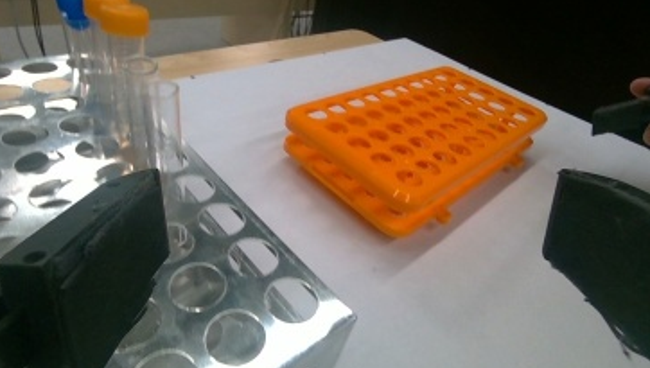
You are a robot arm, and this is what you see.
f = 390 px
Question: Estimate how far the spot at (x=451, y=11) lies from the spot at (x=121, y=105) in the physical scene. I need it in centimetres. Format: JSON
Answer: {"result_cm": 124.5}

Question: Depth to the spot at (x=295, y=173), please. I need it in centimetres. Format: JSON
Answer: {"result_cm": 31.3}

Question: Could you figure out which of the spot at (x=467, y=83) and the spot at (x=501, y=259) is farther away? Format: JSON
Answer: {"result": "spot at (x=467, y=83)"}

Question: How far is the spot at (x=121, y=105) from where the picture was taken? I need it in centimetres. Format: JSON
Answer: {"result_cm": 20.6}

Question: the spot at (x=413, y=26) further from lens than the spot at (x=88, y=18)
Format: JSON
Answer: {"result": true}

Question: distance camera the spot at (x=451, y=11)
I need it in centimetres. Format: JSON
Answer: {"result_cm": 122.6}

